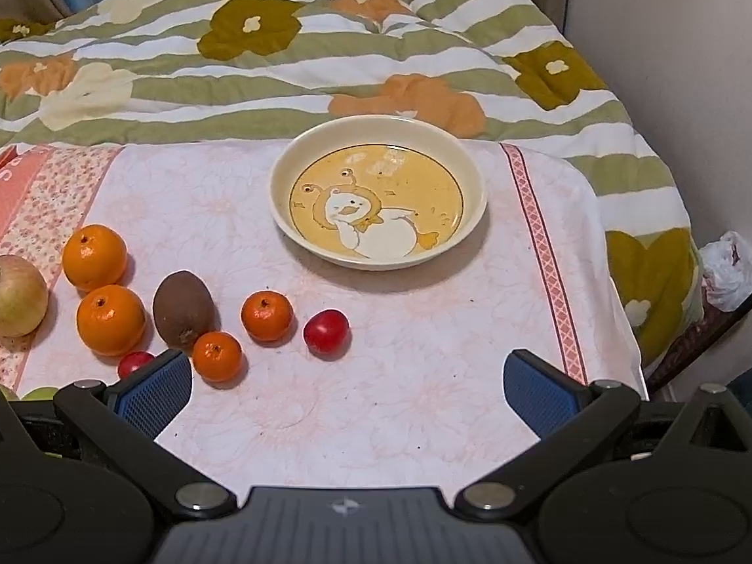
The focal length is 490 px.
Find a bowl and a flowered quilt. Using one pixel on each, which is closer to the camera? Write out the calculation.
Bowl: pixel (367, 191), depth ~ 46.9 cm
Flowered quilt: pixel (447, 46), depth ~ 95.1 cm
Depths: 46.9 < 95.1
Closer to the camera: bowl
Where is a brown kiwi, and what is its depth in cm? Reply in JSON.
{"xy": [185, 309], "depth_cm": 35.2}
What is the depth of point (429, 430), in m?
0.316
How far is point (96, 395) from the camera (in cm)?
9.0
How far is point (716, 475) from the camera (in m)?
0.049
